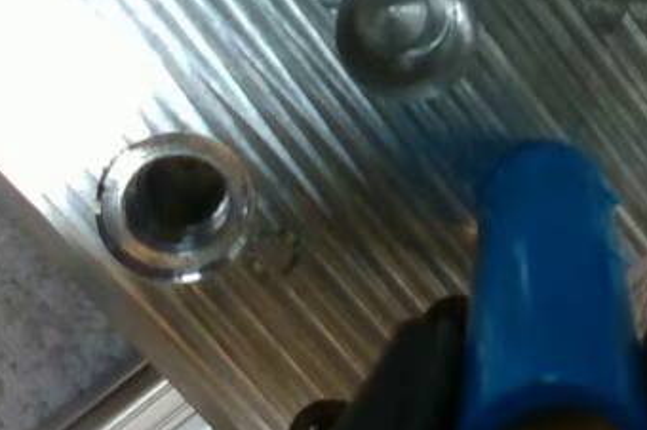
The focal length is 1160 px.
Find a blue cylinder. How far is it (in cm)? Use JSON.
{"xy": [554, 345], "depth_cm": 9.4}
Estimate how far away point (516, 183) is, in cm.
13.3
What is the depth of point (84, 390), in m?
0.206
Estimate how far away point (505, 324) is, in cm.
9.9
